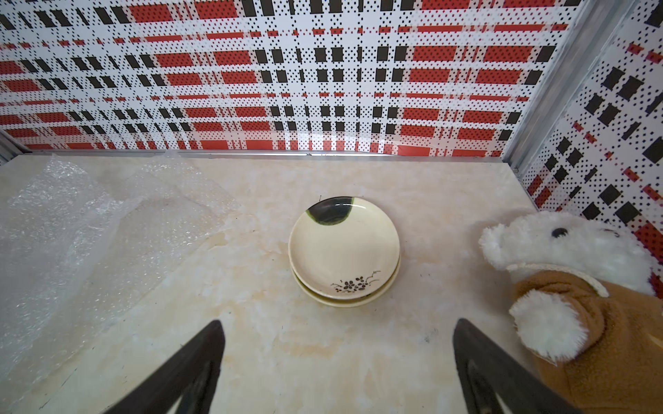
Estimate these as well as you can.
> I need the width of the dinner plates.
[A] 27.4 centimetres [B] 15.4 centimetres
B
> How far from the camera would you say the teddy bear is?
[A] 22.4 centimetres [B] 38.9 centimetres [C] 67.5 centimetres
A
